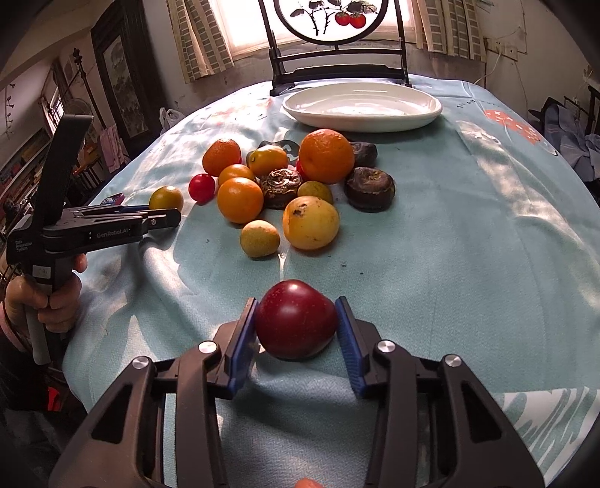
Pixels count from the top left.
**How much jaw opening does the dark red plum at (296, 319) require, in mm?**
Roughly 37 mm.

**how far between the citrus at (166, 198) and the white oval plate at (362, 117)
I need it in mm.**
Roughly 229 mm.

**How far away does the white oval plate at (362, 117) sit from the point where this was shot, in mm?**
Roughly 223 mm.

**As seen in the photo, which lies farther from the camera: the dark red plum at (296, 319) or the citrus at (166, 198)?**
The citrus.

